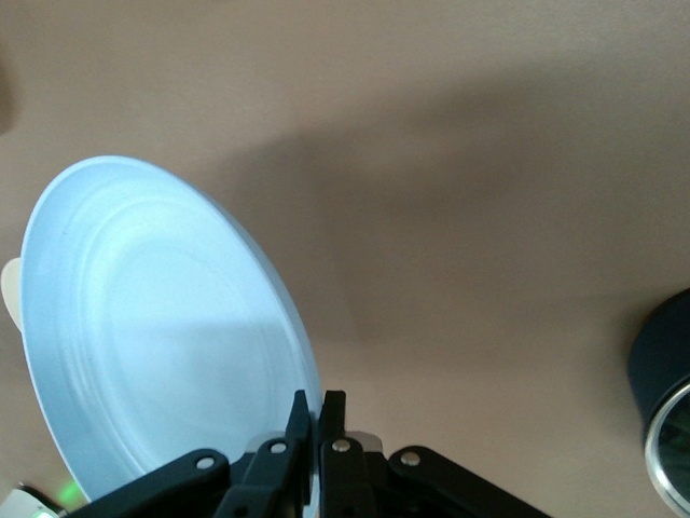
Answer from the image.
- distance from the blue plate at <162, 335> to the spot at <502, 37>, in millimetres? Reply in plain English.
- Roughly 284 mm.
- which one is more distant the spot at <487, 281> or the blue plate at <162, 335>
Reply in plain English.
- That's the spot at <487, 281>.
- Depth comparison between the spot at <480, 104> and the spot at <493, 323>: which is farther? Reply in plain English.
- My answer is the spot at <493, 323>.
- Range to the spot at <51, 150>, in millimetres? Reply in plain English.
- 478 mm or so.
- Next: depth of the spot at <644, 482> minus depth of the spot at <502, 37>. Answer in millimetres. Reply in plain English.
- Around 107 mm deeper.
